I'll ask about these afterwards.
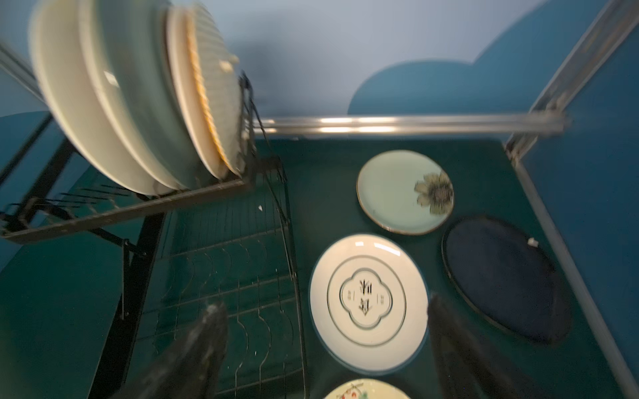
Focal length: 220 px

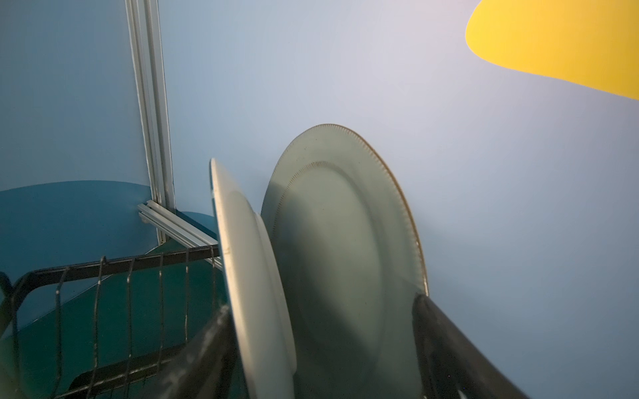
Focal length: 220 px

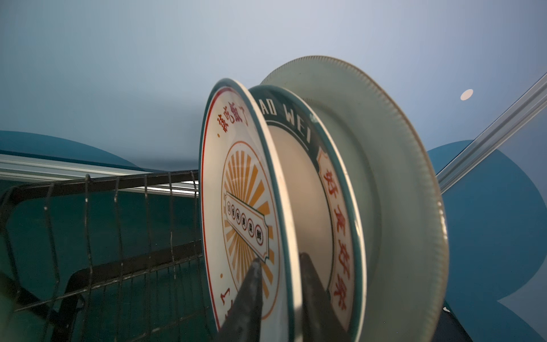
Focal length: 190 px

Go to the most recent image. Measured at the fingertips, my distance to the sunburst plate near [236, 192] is 0.087 m.
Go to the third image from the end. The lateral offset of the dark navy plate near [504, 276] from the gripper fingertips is 0.308 m right.
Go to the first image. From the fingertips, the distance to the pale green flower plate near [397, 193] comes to 0.425 m.
